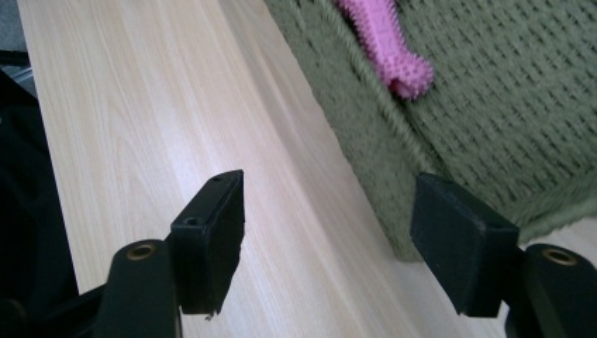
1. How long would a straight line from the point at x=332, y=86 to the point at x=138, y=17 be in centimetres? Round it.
24 cm.
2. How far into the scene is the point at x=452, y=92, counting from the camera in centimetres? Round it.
24 cm.
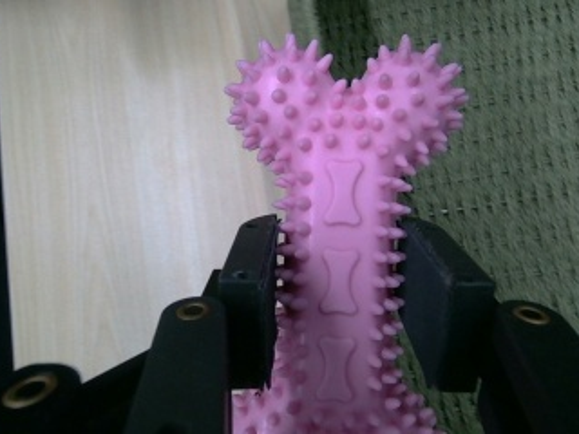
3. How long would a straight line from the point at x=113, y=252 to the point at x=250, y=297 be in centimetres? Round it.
26 cm.
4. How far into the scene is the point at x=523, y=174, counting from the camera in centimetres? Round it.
27 cm.
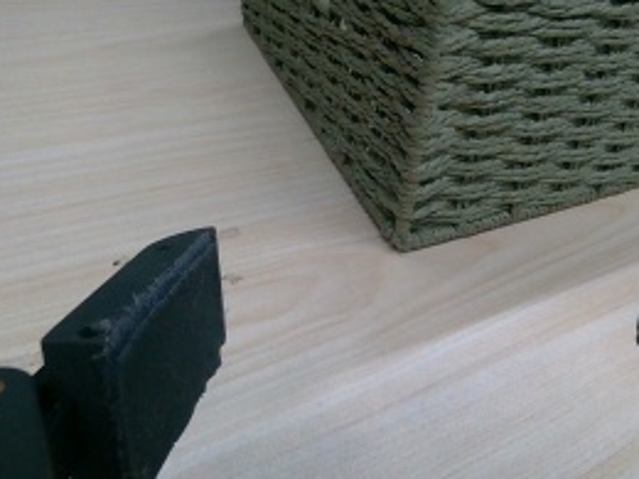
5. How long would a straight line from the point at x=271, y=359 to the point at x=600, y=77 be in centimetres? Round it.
18 cm.
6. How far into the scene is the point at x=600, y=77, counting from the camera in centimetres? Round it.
21 cm.
